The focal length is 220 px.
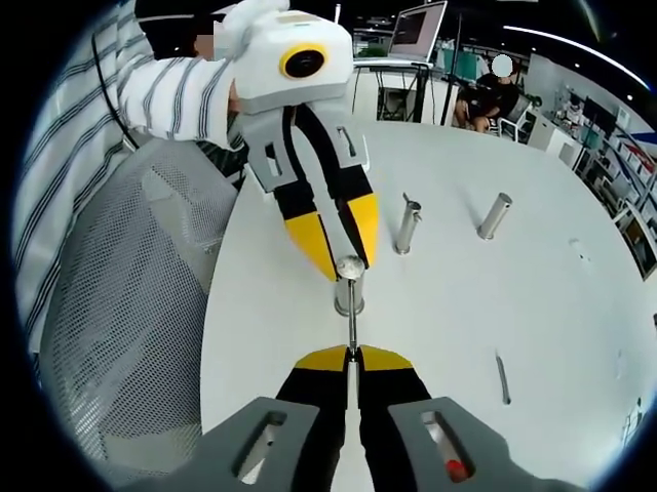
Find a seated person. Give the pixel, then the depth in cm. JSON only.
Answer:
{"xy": [494, 96], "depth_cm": 136.6}

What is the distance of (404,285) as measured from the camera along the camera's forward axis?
0.205 metres

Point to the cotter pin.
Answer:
(350, 314)

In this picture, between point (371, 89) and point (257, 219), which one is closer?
point (257, 219)

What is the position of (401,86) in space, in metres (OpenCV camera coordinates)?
(0.526, -1.453, 1.467)

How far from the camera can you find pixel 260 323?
7.22 inches

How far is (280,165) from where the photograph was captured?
0.409 feet

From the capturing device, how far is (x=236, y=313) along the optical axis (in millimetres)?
189

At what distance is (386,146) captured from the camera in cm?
39.1

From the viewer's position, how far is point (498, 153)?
42.2 cm

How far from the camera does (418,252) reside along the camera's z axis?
0.753 feet

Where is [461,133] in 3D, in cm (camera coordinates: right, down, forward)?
(33.2, -32.6, 47.5)

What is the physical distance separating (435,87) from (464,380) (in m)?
2.117

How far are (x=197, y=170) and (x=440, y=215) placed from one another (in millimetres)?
348

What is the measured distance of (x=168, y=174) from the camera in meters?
0.204

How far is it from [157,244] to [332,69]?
24.9 centimetres

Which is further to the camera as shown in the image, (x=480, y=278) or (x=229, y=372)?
(x=480, y=278)

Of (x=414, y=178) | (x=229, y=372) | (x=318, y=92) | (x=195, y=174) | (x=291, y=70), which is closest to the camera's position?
(x=291, y=70)

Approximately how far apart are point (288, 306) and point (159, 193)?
0.217 metres
